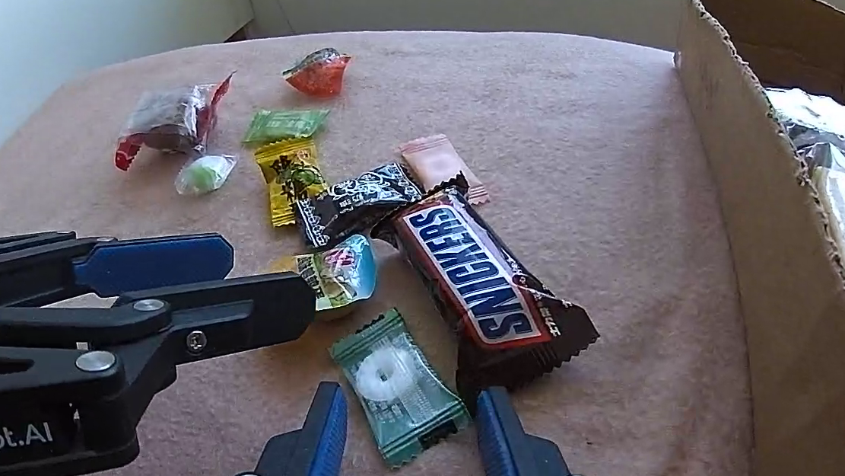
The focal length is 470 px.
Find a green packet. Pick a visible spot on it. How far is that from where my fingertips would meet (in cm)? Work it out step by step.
Where the fingertips would meet: at (410, 408), depth ~ 12.9 cm
Green packet: at (410, 408), depth ~ 12.7 cm
Ahead = object depth - fingertip depth = 12.7 - 12.9 = -0.2 cm
Right of the fingertips ~ 0.0 cm
Down from the fingertips ~ -0.1 cm
Straight-line distance = sqrt(ahead**2 + right**2 + down**2) = sqrt((-0.2)**2 + 0.0**2 + (-0.1)**2) = 0.2 cm
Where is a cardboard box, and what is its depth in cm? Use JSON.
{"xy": [769, 33], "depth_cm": 17.7}
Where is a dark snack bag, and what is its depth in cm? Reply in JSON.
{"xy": [511, 325], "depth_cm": 12.4}
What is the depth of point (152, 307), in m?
0.089
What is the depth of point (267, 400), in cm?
14.0
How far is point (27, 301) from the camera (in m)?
0.114
